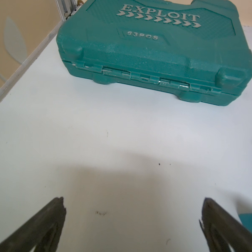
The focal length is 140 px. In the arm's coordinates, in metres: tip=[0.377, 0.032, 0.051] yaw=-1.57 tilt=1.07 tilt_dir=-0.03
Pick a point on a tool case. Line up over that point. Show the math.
Tool case: at (150, 50)
Going straight down, the gripper lands at: (131, 211)
Offset right in the image ~ 0.018 m
Offset up in the image ~ 0.146 m
Image right, in the arm's axes = (cos(yaw), sin(yaw)) = (cos(-1.57), sin(-1.57)) = (0.001, -1.000)
Image up, in the arm's axes = (-sin(yaw), cos(yaw)) = (1.000, 0.001)
Move = offset right * image right + offset up * image up = 0.018 * (0.001, -1.000) + 0.146 * (1.000, 0.001) = (0.146, -0.018) m
New position = tip + move = (0.377, 0.032) + (0.146, -0.018) = (0.523, 0.014) m
Length of the move = sqrt(0.146**2 + (-0.018)**2) = 0.147 m
Lined up to begin with (within 0.02 m)? 0.147 >= 0.02, so no
